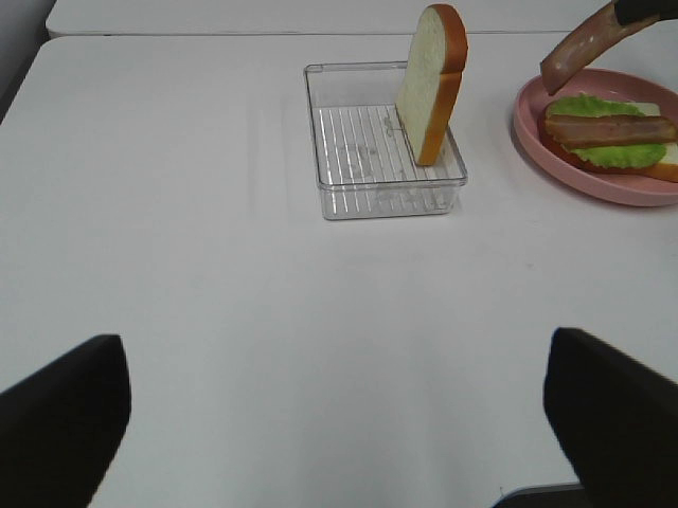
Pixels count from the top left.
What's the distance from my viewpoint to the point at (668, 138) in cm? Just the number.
52.1

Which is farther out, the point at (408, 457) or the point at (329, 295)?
point at (329, 295)

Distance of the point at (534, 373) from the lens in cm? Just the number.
38.5

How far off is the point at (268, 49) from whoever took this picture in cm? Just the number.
67.0

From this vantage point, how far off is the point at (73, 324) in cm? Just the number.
40.0

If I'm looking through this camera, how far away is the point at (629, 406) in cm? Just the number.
9.1

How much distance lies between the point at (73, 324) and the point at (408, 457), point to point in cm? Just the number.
26.4

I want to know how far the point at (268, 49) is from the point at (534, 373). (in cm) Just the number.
49.8

